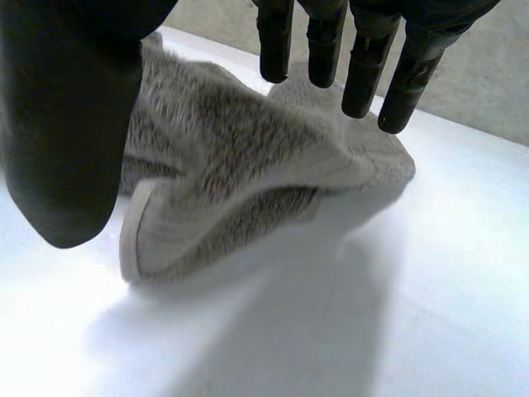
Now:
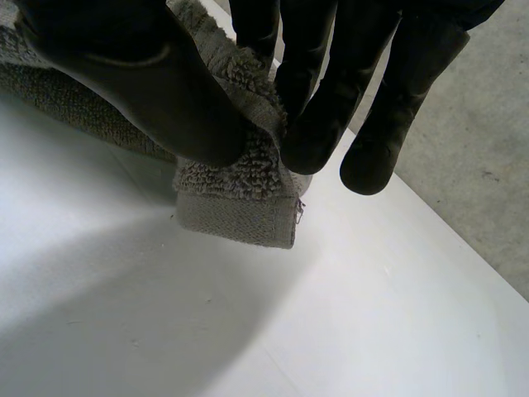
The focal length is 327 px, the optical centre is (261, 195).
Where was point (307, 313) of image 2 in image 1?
[501, 295]
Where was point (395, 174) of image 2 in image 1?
[469, 127]
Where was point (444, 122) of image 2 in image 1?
[502, 55]
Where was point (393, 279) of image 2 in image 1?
out of view
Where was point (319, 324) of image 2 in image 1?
[520, 302]
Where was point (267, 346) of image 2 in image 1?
[492, 341]
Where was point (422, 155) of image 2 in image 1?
[491, 97]
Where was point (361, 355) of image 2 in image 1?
out of view
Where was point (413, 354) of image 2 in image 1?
out of view
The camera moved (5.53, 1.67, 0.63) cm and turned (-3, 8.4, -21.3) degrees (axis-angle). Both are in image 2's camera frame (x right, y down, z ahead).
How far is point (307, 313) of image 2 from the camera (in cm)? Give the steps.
In image 1: (501, 295)
Lens distortion: small
With the camera's turn undone = (501, 295) rotated by (3, -8.4, 21.3) degrees = (388, 334)
Parallax in x = 388 - 307 = 81 px
Pixels from centre = 388 - 261 = 127 px
Depth = (focal length * move right - pixels from centre * move ahead) / parallax = (327 * 5.53 - 127 * 0.63) / 81 = (1808.31 - 80.01) / 81 = 1728.3 / 81 = 21.3 cm
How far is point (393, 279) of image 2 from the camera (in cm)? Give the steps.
In image 1: out of view, so can't triangulate
Depth ≈ 30.1 cm
